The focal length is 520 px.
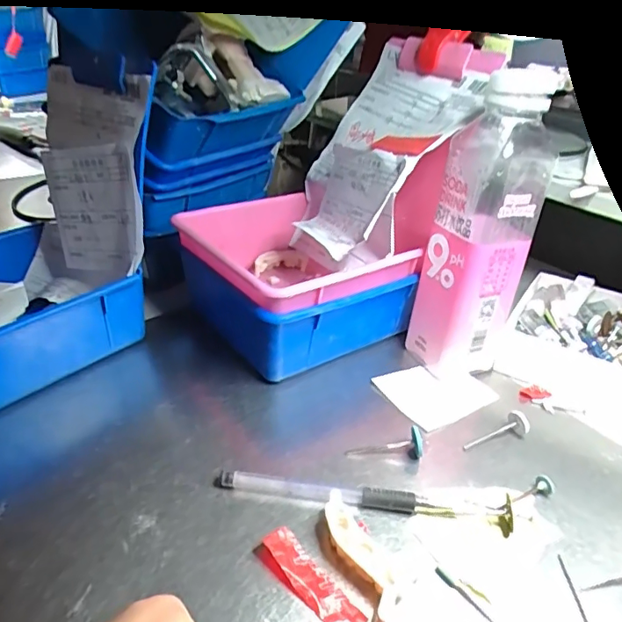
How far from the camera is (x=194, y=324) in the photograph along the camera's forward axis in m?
0.451

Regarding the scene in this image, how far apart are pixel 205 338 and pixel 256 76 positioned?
0.247 m

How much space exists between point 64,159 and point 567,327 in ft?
1.414

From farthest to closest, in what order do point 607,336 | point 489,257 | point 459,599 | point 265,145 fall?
point 265,145 → point 607,336 → point 489,257 → point 459,599

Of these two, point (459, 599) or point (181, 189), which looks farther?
point (181, 189)

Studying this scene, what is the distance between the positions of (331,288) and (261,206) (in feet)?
0.491

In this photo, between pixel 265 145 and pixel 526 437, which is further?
pixel 265 145

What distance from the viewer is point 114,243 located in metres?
0.404

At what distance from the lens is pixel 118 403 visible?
1.205 feet

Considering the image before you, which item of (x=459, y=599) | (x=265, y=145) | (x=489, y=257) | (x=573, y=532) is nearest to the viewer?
(x=459, y=599)

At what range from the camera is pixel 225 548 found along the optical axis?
27.4 cm

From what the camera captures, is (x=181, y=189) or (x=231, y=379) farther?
(x=181, y=189)

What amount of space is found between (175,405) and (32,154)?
2.167ft

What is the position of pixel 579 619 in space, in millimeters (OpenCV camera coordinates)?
(129, 148, 252)

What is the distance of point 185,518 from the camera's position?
289mm

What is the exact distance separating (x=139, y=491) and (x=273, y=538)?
87 mm

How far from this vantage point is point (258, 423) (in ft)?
1.169

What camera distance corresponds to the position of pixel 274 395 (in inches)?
14.93

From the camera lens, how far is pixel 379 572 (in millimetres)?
250

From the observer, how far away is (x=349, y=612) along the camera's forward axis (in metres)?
0.247

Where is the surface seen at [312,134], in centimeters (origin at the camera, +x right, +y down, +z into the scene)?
(0.2, -23.5, 69.9)

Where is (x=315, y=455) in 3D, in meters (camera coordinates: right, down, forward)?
(0.003, 0.092, 0.333)

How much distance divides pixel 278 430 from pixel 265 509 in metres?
0.064
